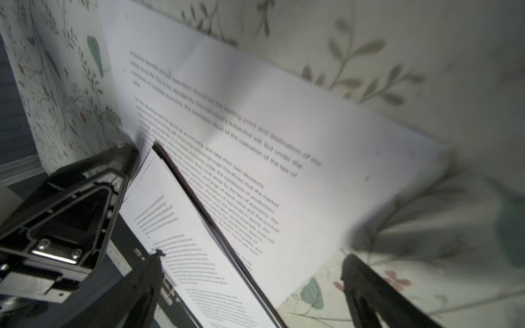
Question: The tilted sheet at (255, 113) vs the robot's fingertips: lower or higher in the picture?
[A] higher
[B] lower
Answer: A

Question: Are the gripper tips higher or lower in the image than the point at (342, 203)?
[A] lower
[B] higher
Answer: A

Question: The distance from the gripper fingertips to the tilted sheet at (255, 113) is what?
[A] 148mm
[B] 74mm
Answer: B

